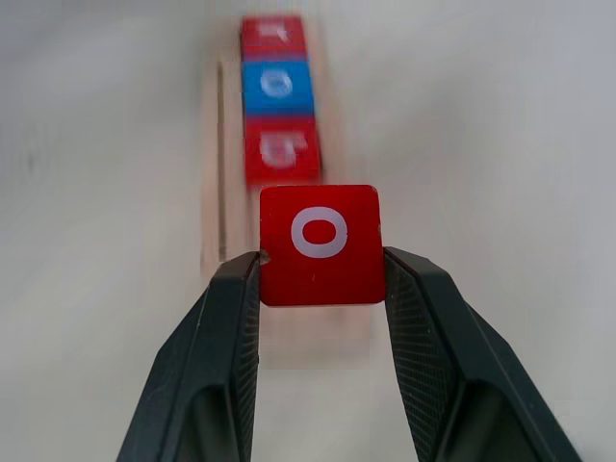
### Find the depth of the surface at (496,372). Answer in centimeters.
5.9

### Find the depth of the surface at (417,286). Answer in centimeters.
7.3

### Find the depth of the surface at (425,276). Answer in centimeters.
7.4

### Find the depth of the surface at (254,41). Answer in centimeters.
17.8

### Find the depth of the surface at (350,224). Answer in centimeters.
10.0

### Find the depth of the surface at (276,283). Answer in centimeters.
9.7

